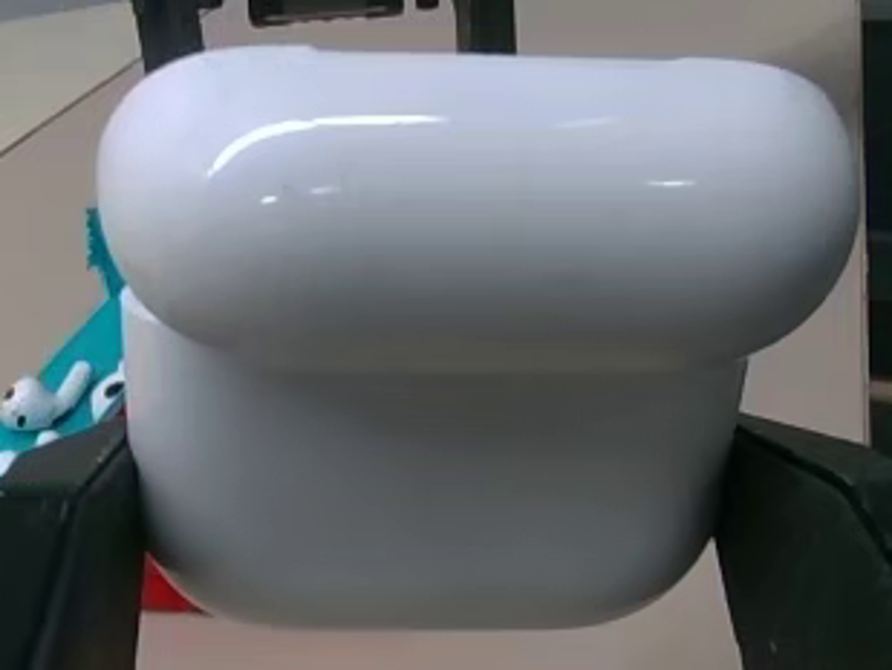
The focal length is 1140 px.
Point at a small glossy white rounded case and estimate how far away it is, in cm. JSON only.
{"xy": [454, 298], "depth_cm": 7.0}
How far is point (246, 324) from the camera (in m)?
0.072
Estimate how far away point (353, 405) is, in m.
0.081
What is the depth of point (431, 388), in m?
0.081
